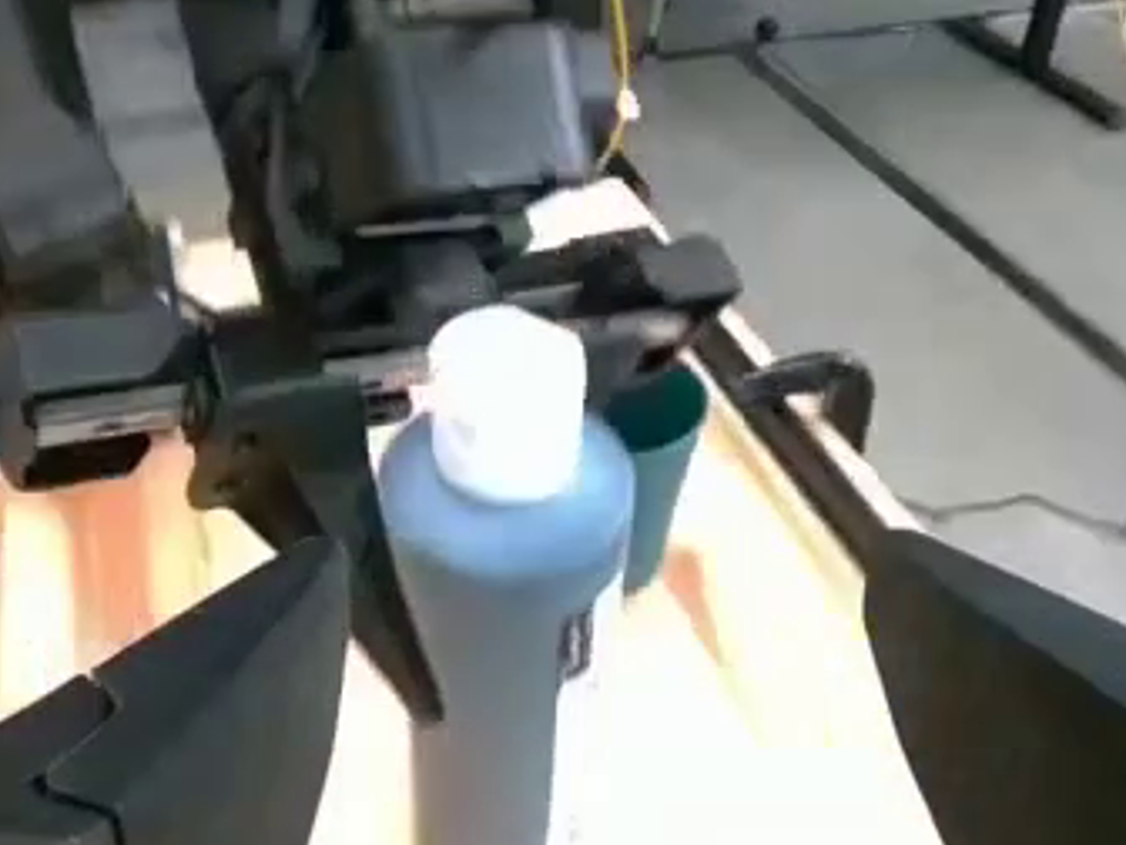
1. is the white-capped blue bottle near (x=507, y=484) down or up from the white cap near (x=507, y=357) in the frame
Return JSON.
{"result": "down"}
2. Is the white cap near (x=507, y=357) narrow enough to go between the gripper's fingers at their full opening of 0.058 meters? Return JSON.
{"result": true}
